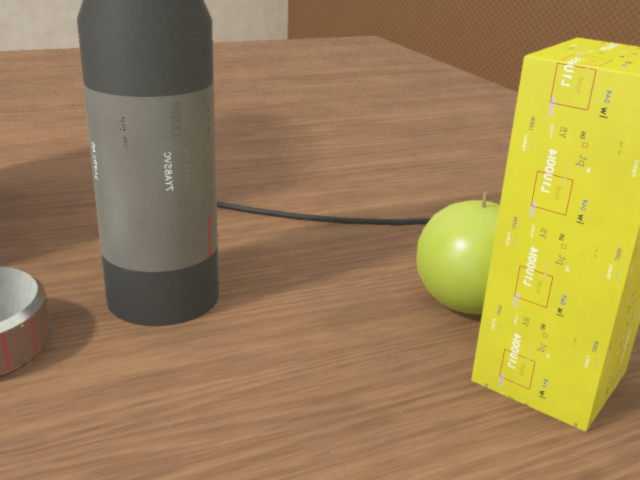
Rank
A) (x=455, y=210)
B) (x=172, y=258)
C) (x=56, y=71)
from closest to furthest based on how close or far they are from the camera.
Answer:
1. (x=172, y=258)
2. (x=455, y=210)
3. (x=56, y=71)

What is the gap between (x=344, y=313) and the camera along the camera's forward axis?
1.593ft

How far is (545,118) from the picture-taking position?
1.126ft

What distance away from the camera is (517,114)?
351 millimetres

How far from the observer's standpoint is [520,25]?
3519mm

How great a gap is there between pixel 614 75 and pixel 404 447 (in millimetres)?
207

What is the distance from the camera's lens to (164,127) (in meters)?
0.407

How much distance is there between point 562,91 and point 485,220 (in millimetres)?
136

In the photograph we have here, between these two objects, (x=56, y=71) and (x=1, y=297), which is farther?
(x=56, y=71)

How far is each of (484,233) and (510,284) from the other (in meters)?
0.072

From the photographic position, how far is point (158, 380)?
1.353 ft

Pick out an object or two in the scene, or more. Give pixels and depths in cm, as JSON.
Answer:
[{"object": "box", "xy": [567, 235], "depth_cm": 35.6}]

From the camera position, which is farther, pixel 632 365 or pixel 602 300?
pixel 632 365

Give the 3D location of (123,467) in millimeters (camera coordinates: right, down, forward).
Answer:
(-96, 111, 350)

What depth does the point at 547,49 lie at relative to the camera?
1.163ft

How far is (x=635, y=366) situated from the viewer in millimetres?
444

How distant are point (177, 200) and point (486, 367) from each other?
206mm

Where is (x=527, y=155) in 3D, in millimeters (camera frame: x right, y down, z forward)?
(103, -42, 355)
